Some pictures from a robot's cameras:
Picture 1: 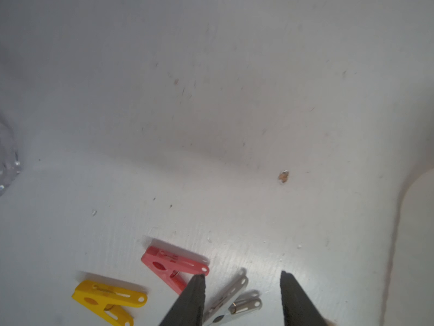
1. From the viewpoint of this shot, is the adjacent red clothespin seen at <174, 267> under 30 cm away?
Yes
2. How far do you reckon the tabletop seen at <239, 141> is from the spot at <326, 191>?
9.5 cm
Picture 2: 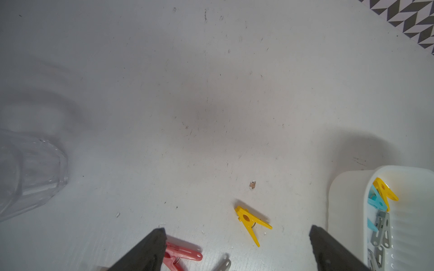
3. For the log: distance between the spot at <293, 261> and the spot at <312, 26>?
36.8 cm
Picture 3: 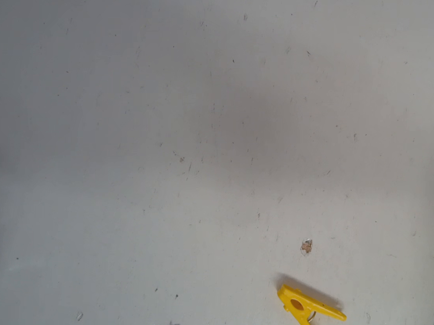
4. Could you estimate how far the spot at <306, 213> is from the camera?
20.4 cm
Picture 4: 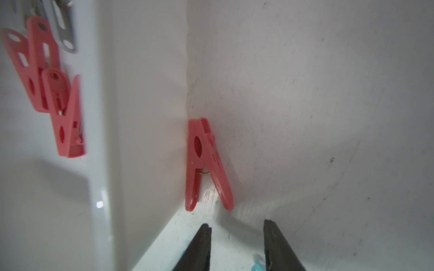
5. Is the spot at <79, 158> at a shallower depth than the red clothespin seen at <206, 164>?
No
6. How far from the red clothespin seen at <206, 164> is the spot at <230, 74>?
5.2 cm
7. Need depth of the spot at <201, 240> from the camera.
7.4 cm
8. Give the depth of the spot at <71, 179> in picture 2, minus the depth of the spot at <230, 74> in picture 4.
7.6 cm
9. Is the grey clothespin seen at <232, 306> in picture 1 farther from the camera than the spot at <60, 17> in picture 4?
Yes
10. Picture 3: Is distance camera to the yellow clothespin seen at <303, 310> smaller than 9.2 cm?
No
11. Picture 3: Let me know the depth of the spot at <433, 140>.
20.3 cm
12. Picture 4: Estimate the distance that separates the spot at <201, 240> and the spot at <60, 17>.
14.7 cm
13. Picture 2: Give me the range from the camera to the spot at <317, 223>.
23.5 cm
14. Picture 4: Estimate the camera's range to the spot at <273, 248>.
7.0 cm
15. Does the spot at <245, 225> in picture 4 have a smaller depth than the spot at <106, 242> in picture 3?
Yes
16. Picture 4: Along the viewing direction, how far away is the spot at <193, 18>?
8.8 cm
